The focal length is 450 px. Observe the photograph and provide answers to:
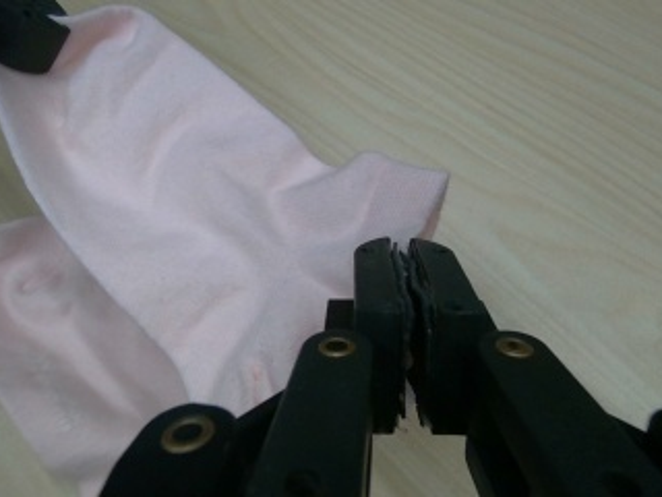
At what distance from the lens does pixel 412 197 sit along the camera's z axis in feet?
0.360

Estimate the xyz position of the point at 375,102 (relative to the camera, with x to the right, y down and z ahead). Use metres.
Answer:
(0.025, -0.079, 0.242)

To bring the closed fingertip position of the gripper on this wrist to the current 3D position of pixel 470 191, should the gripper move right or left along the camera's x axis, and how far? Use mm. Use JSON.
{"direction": "right", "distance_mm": 51}

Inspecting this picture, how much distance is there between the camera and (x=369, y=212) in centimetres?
10.8

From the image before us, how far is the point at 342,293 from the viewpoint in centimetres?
9.9

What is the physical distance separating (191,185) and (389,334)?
0.081 metres

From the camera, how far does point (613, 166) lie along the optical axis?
0.212m

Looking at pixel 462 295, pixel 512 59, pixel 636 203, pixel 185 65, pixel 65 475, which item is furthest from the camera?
pixel 512 59

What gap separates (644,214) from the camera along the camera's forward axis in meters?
0.200

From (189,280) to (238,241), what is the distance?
0.050 feet

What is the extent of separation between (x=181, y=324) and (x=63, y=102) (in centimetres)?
9.7

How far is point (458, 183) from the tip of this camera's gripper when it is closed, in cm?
12.1

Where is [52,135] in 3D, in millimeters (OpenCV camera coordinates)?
(-87, -35, 146)

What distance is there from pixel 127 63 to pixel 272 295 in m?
0.104

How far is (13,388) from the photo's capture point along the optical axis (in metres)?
0.197

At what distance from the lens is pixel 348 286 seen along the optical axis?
9.9cm

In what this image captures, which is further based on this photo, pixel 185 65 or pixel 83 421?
pixel 83 421

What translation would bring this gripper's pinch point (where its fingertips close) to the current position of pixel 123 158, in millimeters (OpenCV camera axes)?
(-80, -34, 31)

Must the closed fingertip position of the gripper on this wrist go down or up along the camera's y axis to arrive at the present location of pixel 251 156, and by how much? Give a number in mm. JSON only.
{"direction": "up", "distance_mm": 33}

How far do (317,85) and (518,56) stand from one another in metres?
0.114

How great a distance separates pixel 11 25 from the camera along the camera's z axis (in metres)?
0.142

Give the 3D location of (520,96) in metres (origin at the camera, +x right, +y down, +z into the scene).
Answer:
(0.102, -0.082, 0.235)

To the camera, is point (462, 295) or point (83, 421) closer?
point (462, 295)

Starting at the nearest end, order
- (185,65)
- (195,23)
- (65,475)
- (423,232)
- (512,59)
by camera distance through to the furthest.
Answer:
(423,232), (185,65), (65,475), (512,59), (195,23)

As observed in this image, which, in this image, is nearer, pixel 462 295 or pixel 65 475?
pixel 462 295

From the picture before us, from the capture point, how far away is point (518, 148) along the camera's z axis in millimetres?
222

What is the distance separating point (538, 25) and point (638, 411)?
0.699 ft
